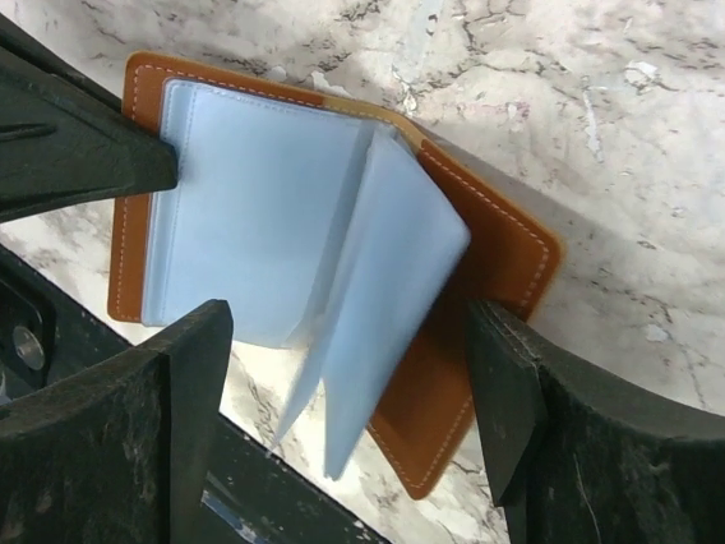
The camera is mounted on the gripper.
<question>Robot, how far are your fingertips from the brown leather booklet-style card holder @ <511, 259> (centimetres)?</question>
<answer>My estimate: 4.7 cm.</answer>
